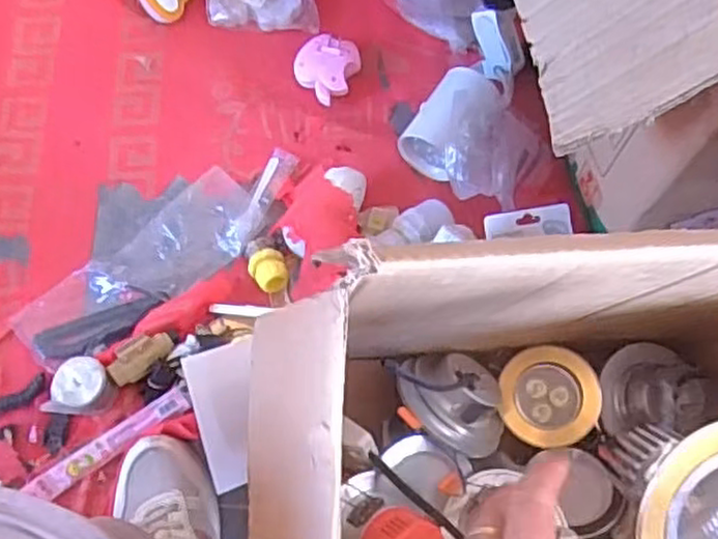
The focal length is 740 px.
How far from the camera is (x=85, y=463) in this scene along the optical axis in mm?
706

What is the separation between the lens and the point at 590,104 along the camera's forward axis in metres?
0.544

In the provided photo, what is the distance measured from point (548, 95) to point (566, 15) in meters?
0.066

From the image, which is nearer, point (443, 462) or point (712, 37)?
point (712, 37)

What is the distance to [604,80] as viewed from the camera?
541mm

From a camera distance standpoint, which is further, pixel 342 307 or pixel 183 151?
pixel 183 151

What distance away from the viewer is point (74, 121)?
85.3 cm

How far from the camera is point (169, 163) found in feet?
2.747

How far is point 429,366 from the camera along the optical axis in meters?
0.617

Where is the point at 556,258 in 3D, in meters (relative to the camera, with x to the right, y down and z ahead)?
(0.096, -0.005, 0.358)

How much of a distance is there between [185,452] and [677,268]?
481mm

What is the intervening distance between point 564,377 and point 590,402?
0.028 metres

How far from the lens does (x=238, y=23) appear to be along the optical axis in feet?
2.938

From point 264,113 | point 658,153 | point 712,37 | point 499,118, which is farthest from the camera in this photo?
point 264,113

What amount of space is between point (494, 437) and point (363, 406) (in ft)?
0.364

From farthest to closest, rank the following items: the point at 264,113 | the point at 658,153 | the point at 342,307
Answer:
1. the point at 264,113
2. the point at 658,153
3. the point at 342,307

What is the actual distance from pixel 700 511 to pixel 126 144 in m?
0.692

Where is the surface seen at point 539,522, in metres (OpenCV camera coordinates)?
(0.074, 0.105, 0.306)

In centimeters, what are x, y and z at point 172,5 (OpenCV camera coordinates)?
(-22.3, -31.6, 88.8)

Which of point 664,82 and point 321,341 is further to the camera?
point 664,82

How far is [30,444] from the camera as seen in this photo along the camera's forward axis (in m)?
0.714

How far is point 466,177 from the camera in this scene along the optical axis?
768 mm

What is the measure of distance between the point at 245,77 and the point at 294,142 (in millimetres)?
109
